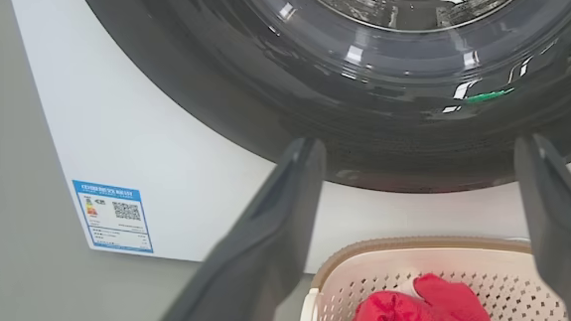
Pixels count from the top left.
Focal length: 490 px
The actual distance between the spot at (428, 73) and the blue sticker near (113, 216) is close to 38.2 cm.
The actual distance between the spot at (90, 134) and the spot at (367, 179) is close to 26.8 cm.
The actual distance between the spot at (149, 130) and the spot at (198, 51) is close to 13.2 cm.
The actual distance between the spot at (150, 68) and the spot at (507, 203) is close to 35.8 cm.
